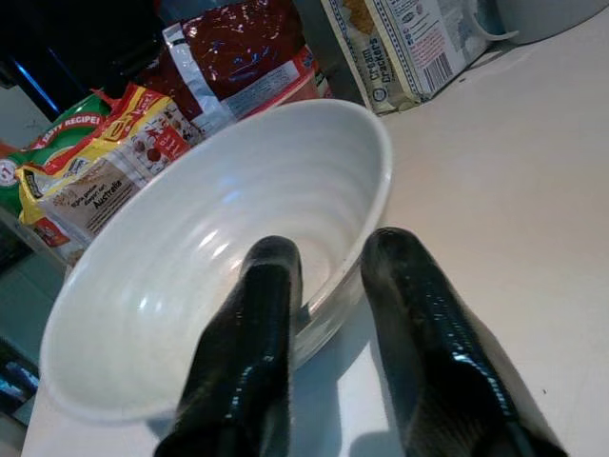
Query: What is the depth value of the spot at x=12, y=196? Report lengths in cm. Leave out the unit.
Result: 35.6
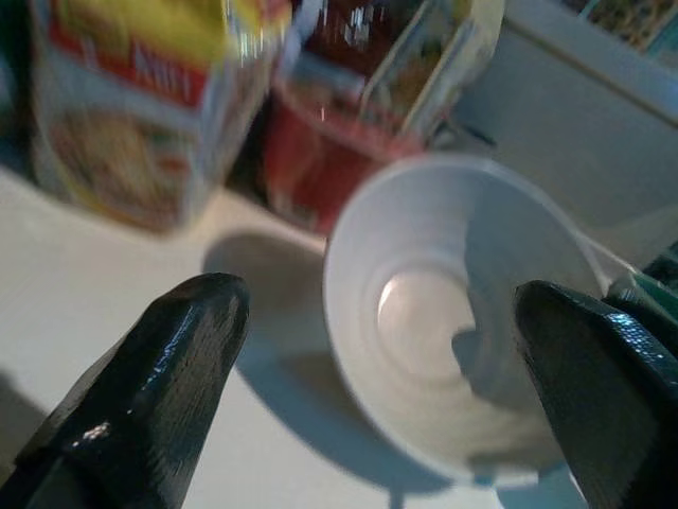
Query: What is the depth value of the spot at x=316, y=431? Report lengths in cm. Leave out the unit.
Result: 20.1
